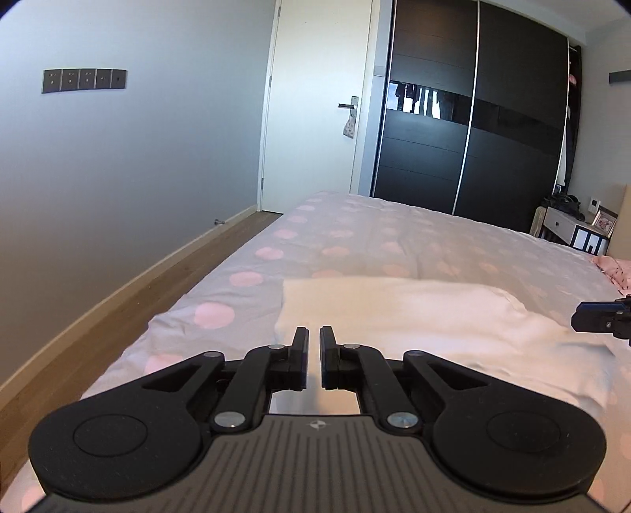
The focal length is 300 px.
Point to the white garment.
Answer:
[414, 316]

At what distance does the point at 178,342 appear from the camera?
0.416 meters

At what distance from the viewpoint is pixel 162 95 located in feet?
3.862

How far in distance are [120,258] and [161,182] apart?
18.39 inches

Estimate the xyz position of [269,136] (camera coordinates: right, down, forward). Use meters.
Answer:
(-0.416, -1.104, 2.379)

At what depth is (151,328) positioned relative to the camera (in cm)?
43.5

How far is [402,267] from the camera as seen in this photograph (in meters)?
0.766

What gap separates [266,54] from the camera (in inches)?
78.02

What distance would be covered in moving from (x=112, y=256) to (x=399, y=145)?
2.139m

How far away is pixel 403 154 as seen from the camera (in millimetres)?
2202

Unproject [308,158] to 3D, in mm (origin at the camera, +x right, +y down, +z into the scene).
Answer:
(-74, -892, 2384)

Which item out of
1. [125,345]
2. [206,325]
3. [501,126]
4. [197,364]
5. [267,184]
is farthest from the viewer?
[267,184]

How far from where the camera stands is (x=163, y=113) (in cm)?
122.7

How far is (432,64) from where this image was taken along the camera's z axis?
1823 mm

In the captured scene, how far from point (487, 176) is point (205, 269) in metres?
2.228

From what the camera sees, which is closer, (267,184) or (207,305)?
(207,305)

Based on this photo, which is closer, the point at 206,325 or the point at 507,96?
the point at 206,325

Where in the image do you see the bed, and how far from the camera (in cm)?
(355, 233), 96.5 cm

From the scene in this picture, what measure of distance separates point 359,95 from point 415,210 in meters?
1.282
